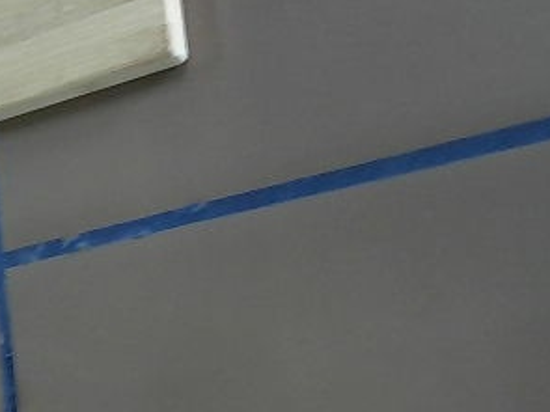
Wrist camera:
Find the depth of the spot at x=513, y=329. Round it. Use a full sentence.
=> The distance between the lens and the spot at x=513, y=329 is 15 in.
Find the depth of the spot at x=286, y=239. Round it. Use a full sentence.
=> The distance between the lens and the spot at x=286, y=239 is 17 in.
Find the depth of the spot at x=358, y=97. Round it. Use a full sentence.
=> The distance between the lens and the spot at x=358, y=97 is 16 in.
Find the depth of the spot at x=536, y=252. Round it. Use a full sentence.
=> The distance between the lens and the spot at x=536, y=252 is 15 in.
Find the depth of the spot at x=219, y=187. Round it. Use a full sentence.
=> The distance between the lens and the spot at x=219, y=187 is 17 in.
